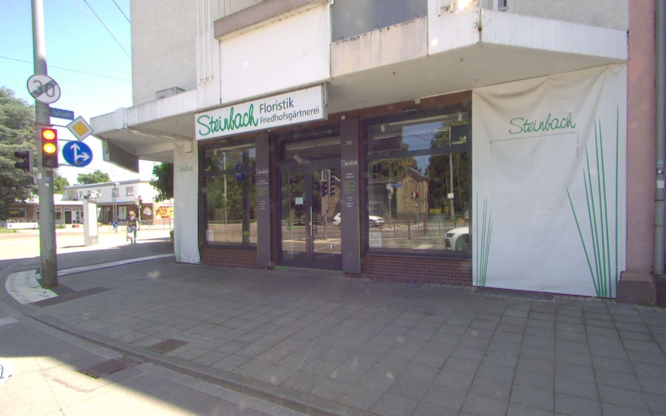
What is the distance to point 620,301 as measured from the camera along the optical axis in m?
5.17

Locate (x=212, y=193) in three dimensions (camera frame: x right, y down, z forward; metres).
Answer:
(-3.36, -0.40, 10.26)

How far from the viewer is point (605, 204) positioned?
5.30m

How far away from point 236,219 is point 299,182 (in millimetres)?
4127

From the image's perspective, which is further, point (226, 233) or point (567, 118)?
point (226, 233)

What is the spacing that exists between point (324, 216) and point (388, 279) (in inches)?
252

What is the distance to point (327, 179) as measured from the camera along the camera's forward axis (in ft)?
50.3

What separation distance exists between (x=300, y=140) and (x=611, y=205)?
6009mm

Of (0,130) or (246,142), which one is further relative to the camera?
(0,130)

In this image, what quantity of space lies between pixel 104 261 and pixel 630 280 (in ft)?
43.6

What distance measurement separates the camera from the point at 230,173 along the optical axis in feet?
30.8

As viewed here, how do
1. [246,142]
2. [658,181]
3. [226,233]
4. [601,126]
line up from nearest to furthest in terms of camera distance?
[658,181], [601,126], [246,142], [226,233]

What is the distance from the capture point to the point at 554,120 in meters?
5.63

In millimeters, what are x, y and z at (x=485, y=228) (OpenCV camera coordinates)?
(2567, 328, 6142)

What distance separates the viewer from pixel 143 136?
9.76 meters

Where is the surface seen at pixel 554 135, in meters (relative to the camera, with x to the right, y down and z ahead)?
(3.40, -1.06, 5.63)

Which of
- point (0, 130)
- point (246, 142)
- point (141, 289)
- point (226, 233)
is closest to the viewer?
point (141, 289)

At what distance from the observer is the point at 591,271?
17.6 feet

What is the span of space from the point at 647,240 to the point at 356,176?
4.61 metres

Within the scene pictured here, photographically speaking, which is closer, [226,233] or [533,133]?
[533,133]

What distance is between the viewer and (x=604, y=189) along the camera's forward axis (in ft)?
17.5

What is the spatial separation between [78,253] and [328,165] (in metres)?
12.4

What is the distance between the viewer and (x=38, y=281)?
877 cm
